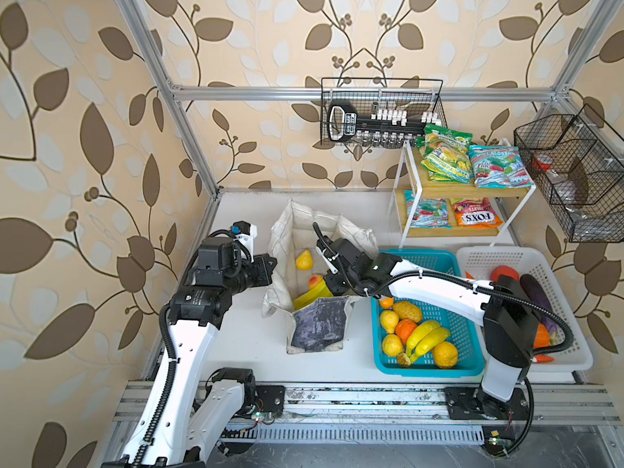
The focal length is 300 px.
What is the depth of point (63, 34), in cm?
60.3
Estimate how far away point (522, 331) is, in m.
0.48
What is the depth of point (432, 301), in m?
0.54
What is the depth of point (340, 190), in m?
1.28
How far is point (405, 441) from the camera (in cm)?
71.1
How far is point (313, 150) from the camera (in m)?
1.12
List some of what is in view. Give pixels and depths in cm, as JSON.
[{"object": "yellow banana bunch front", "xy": [425, 336], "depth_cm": 78.7}, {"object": "black white tool set", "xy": [344, 122], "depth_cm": 85.0}, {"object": "orange Fox's candy bag", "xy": [473, 213], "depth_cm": 91.0}, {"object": "white wooden two-tier shelf", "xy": [486, 190], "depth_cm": 75.7}, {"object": "yellow green candy bag", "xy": [448, 154], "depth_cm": 76.6}, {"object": "teal candy bag", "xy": [495, 167], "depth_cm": 76.7}]
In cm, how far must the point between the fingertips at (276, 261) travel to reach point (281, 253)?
4.7
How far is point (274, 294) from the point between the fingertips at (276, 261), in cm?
8.6
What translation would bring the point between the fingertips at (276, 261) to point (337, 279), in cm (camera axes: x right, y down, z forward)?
15.3, 4.3, -0.7
